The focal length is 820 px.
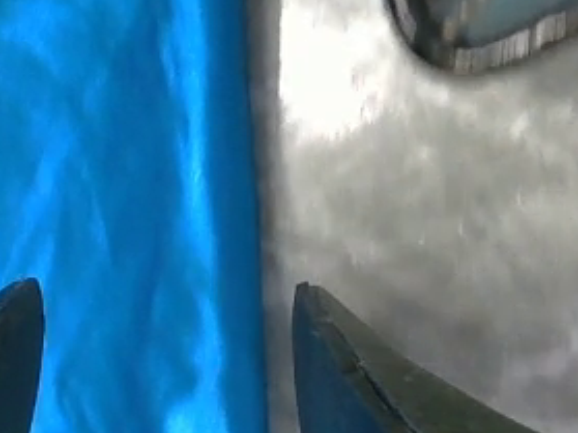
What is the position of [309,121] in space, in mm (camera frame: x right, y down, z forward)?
(4, -19, 165)

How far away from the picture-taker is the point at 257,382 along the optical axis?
18.3 centimetres

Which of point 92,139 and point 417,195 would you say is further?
point 92,139

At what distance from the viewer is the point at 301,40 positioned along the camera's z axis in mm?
161

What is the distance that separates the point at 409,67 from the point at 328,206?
0.107 ft

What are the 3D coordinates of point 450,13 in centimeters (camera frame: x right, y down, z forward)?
(2.0, -2.6, 10.7)

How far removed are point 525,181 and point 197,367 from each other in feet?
0.26

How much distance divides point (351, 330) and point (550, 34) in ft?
0.16

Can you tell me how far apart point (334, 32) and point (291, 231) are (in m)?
0.04

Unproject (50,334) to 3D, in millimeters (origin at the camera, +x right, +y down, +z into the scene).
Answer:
(-63, 31, 208)

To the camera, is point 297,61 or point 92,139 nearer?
point 297,61

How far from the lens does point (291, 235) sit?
0.17 m

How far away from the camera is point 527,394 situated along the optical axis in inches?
6.39

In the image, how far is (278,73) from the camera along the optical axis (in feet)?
0.54

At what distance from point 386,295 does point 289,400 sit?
0.122ft

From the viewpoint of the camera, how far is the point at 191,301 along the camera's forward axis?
180mm

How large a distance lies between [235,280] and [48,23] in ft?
0.23

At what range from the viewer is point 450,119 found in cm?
15.4

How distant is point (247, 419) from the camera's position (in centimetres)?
18.3

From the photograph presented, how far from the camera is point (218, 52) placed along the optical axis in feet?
0.52
